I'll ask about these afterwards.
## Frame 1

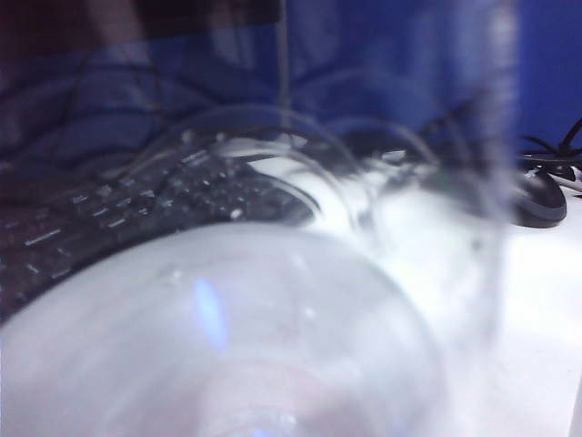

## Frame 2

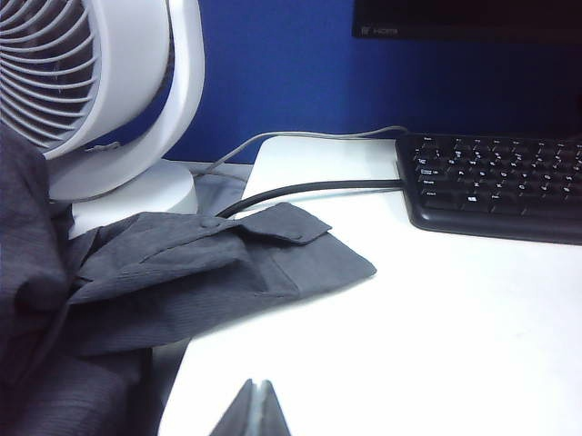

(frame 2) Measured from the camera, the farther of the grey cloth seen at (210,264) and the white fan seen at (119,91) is the white fan.
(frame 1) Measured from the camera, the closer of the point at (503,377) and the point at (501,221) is the point at (503,377).
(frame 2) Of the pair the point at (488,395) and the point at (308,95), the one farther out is the point at (308,95).
